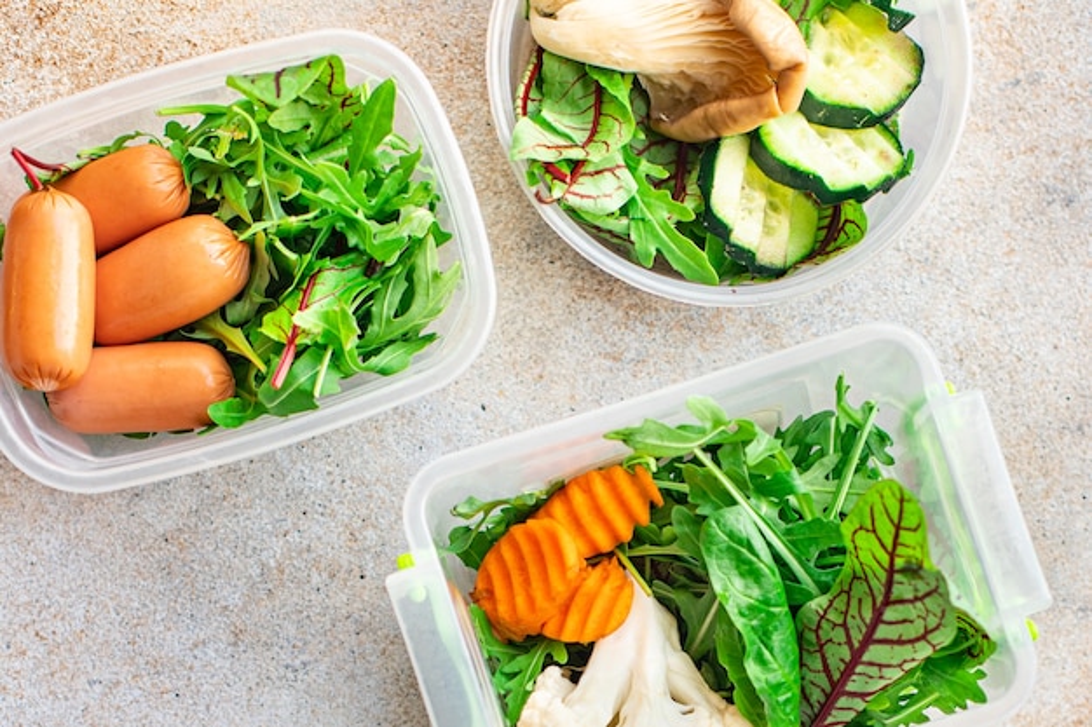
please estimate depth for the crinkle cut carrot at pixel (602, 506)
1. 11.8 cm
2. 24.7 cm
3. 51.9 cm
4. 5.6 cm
3
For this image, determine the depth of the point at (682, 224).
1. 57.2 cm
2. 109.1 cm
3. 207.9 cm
1
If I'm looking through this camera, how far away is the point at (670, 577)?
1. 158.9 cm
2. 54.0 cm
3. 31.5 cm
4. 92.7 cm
2
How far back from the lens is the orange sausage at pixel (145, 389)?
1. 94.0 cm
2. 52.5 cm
2
